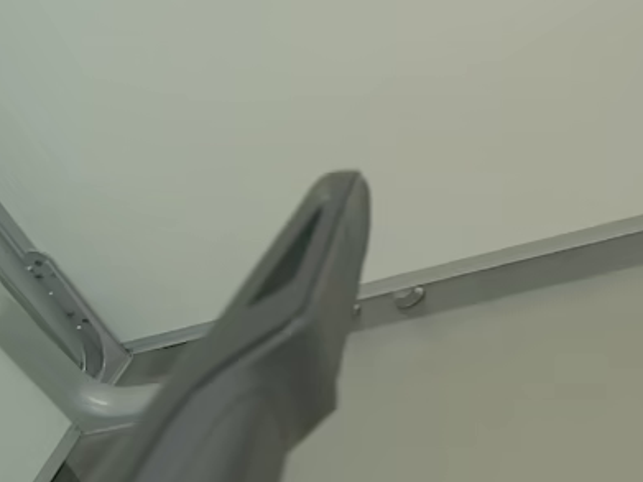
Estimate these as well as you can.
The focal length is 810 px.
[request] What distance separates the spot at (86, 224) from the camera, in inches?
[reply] 36.8 inches
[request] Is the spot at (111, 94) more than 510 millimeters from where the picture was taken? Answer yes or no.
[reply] yes
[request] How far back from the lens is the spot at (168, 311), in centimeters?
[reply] 98.8 centimeters
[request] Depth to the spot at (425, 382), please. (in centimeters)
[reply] 83.9 centimeters
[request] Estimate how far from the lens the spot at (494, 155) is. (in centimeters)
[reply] 75.4 centimeters
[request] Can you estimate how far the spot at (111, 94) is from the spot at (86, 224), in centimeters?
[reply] 17.0 centimeters
